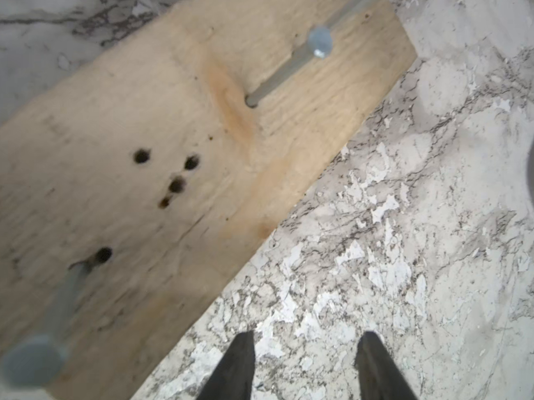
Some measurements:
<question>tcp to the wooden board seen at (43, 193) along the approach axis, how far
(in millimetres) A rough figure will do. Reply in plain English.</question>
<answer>8 millimeters or so.</answer>
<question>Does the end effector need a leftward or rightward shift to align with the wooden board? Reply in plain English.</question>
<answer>The answer is left.</answer>
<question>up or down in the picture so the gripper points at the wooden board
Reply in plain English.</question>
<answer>Up, in its own frame.</answer>
